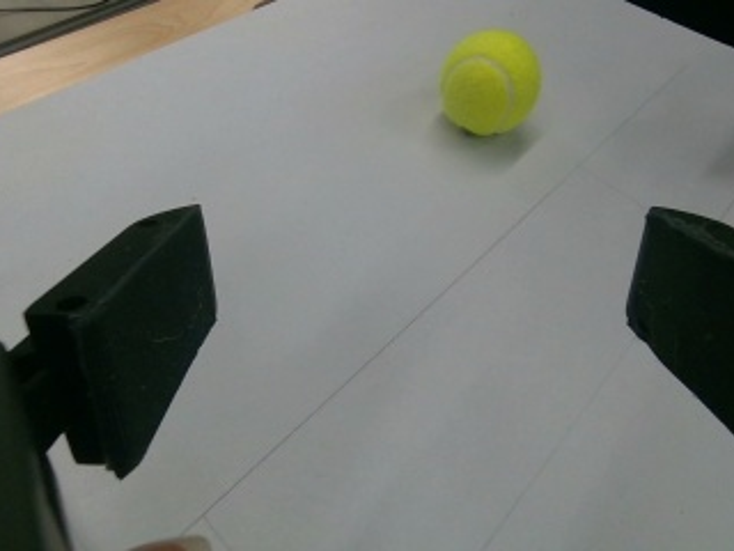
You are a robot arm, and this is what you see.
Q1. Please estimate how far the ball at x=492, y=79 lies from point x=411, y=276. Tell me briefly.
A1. It's about 13.3 cm.

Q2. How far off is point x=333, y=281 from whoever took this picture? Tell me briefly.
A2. The camera is 27.4 cm from point x=333, y=281.

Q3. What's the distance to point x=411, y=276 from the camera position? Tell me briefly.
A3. The camera is 27.9 cm from point x=411, y=276.

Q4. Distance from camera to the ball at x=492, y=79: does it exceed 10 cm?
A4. Yes.

